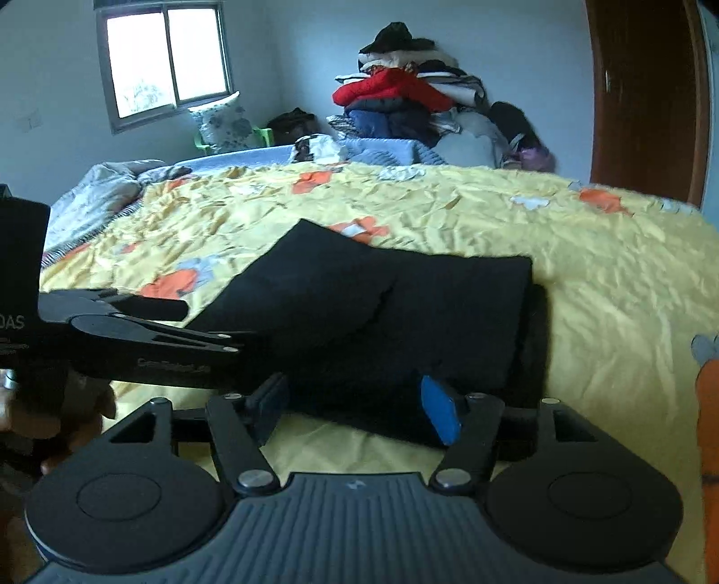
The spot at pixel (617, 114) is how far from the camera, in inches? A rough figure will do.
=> Somewhere near 54 in.
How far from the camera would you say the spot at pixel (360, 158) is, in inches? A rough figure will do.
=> 38 in.
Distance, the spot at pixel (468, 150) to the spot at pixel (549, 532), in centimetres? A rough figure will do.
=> It comes to 185 cm.
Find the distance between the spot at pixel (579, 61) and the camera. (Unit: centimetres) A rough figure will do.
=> The camera is 133 cm from the spot at pixel (579, 61).
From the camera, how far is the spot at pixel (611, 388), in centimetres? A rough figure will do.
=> Its depth is about 17 cm.
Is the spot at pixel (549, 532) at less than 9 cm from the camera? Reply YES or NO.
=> YES
